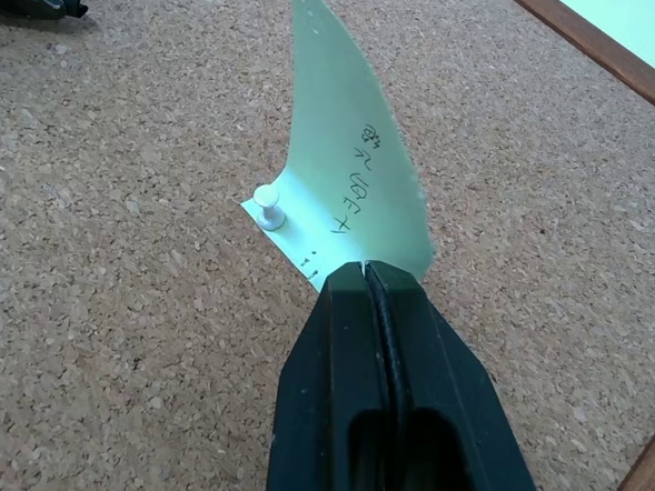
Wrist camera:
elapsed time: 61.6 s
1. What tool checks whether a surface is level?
A spirit level
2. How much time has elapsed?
61.6 s
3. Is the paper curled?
Yes, it curls up.
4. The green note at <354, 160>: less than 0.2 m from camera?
Yes.
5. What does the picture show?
A dark gripper reaches toward a curled, pale green paper with handwriting, held by a white push pin on a speckled cork surface.
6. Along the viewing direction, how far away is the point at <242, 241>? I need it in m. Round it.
0.12 m.
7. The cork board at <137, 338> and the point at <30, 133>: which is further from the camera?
The point at <30, 133>.
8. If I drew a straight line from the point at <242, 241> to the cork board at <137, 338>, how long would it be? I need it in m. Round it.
0.04 m.
